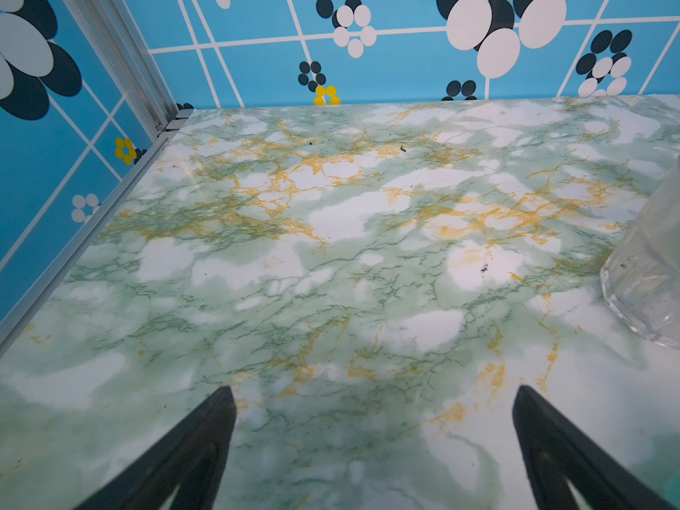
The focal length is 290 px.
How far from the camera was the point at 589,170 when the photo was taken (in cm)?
24.9

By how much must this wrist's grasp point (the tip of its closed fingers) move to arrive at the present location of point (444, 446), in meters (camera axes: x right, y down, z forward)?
(0.044, 0.047, 0.051)

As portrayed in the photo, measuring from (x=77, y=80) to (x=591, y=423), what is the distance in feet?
1.745

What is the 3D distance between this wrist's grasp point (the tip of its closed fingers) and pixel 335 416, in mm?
77

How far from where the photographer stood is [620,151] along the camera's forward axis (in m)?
0.261

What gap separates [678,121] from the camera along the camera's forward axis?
280 millimetres

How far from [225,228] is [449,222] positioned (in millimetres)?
192

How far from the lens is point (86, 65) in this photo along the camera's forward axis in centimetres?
34.6

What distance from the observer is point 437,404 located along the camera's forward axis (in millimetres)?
159

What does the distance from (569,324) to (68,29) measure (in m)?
0.534

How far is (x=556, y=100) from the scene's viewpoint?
1.082 ft

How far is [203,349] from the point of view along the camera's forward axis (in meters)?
0.196

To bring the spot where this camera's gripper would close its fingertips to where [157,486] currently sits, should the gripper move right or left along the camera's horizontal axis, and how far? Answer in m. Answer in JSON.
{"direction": "left", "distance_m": 0.050}

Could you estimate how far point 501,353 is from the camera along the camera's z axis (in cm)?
16.8

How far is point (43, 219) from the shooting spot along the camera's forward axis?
313mm

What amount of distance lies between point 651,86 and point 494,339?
1.590 ft

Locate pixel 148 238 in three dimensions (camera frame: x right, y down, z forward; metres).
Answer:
(-0.159, -0.015, 0.260)

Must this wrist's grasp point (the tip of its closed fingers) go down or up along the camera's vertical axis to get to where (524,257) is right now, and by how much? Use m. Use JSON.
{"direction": "up", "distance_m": 0.043}

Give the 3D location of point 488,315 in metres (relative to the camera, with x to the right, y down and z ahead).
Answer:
(0.100, 0.037, 0.183)

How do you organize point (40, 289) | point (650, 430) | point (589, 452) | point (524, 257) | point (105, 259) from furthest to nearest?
point (40, 289) > point (105, 259) > point (524, 257) > point (650, 430) > point (589, 452)

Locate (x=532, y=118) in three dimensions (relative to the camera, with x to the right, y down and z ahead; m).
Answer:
(0.231, -0.153, 0.310)

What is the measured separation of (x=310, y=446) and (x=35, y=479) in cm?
13.5

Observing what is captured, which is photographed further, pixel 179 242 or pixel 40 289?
pixel 40 289

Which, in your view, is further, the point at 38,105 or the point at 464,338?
the point at 38,105

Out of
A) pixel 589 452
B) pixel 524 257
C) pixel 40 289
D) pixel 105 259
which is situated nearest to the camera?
pixel 589 452

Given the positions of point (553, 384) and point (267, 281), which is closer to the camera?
point (553, 384)

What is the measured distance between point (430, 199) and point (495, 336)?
0.404 feet
